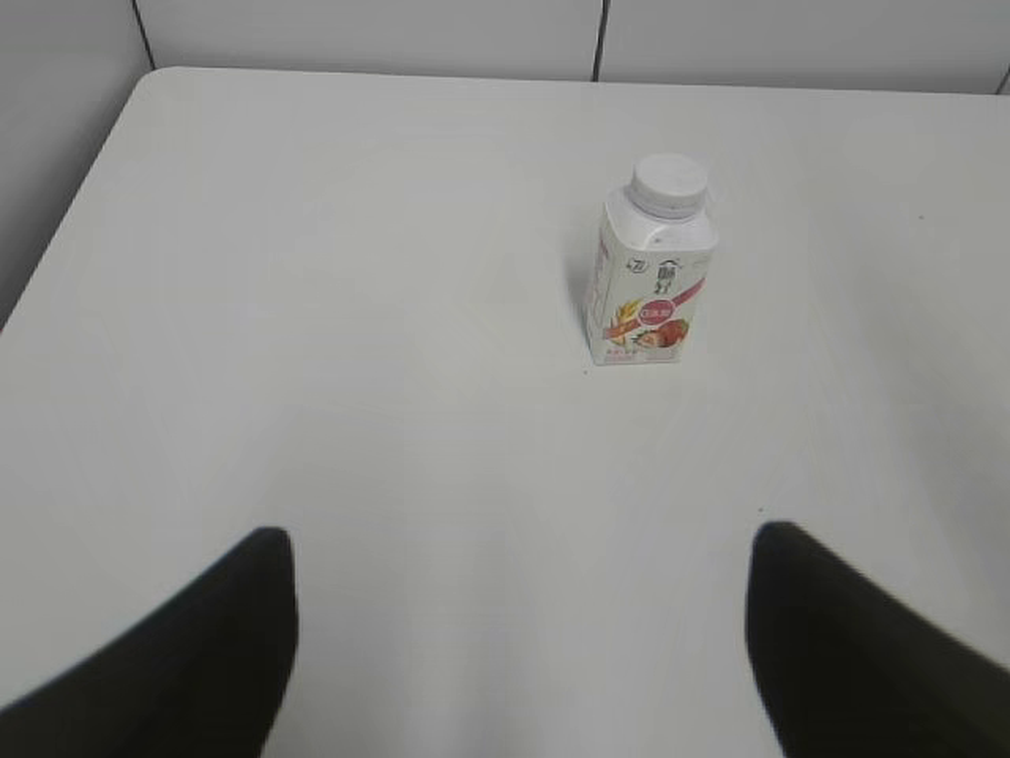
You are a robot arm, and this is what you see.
Edge to edge, how wide is the cap seen at <668, 188>? [centimetres]
Answer:
3.4 centimeters
In three-dimensional space, how far apart are the bottle seen at <657, 232> and the cap seen at <668, 188>? [centimetres]
Answer:
2.1 centimeters
